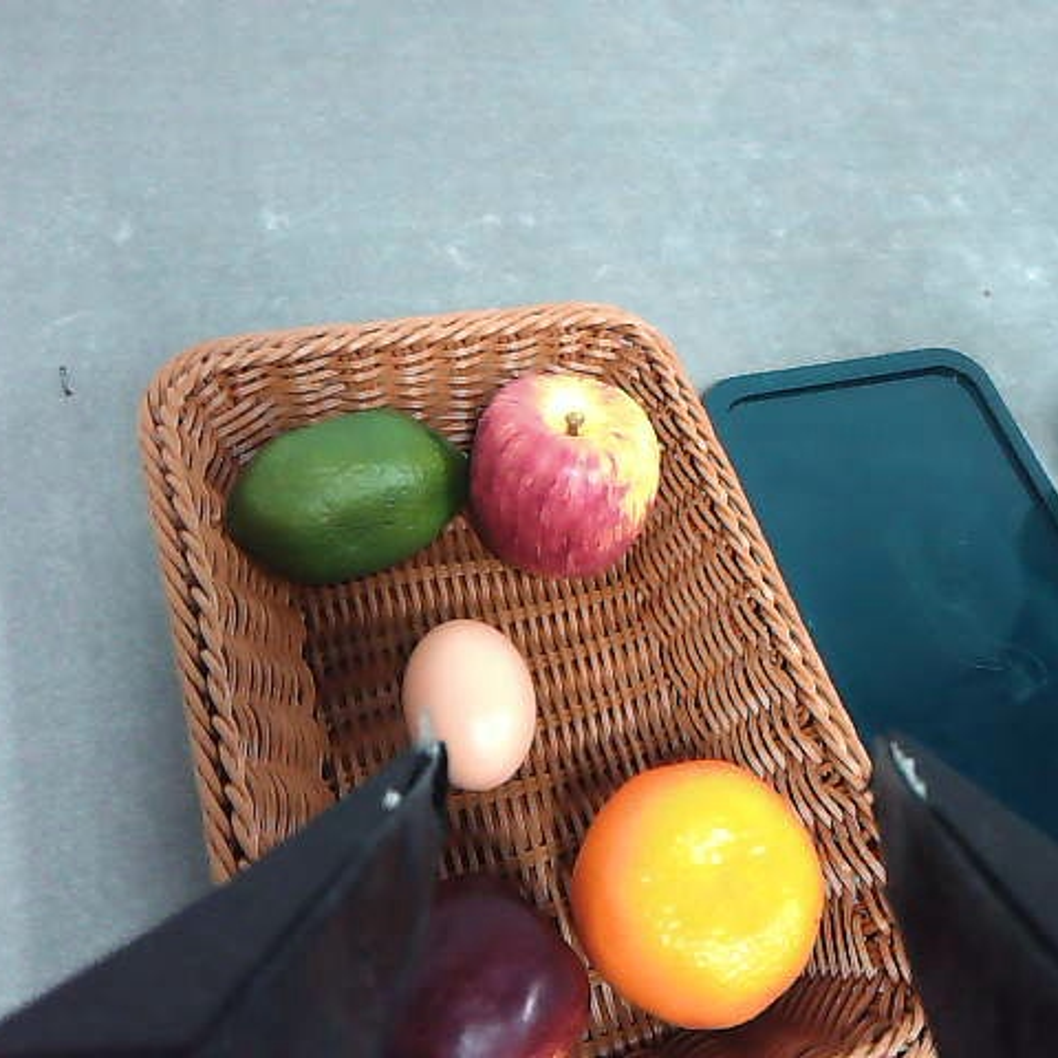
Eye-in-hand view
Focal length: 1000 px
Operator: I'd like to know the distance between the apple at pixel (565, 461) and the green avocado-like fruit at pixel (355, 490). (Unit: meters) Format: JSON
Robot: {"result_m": 0.072}
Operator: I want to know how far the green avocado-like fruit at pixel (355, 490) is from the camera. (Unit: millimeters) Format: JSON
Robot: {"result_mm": 345}
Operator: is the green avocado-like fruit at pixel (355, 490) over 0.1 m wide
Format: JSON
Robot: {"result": false}
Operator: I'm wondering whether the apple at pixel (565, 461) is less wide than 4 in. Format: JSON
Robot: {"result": true}
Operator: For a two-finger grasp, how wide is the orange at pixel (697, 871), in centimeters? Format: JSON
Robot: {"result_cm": 7.5}
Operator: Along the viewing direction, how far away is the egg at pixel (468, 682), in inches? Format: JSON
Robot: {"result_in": 13.0}
